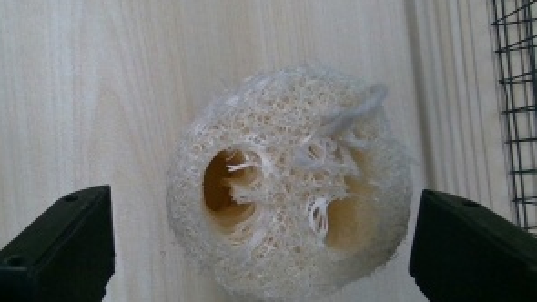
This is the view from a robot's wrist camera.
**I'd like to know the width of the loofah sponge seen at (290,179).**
60mm

